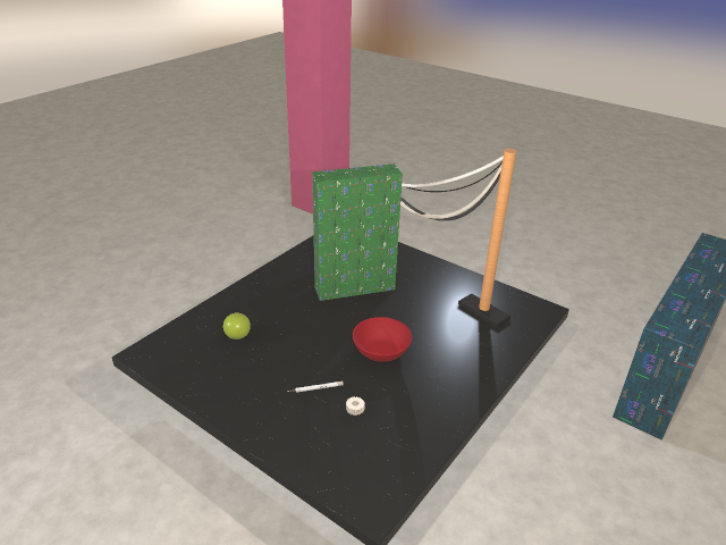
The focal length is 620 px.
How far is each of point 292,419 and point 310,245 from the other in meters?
0.658

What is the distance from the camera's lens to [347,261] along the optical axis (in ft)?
4.973

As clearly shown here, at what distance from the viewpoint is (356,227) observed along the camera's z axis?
57.85 inches

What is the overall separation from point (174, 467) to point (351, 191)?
116.4 centimetres

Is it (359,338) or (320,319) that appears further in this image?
(320,319)

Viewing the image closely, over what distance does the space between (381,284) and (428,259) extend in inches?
8.26

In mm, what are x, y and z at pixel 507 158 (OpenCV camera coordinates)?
(300, -237, 1296)

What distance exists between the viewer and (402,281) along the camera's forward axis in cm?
164.0

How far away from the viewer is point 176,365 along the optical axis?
1352mm

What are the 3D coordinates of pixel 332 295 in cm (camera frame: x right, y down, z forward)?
(-7.6, 5.8, 156.1)

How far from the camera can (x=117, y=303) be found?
2715 millimetres

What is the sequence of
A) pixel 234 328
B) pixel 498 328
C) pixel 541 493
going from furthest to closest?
pixel 541 493
pixel 498 328
pixel 234 328

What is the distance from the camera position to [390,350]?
55.28 inches

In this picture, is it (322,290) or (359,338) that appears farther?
(322,290)

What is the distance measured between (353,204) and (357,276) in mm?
203

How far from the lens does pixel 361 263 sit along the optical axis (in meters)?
1.531

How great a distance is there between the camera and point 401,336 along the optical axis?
55.76 inches
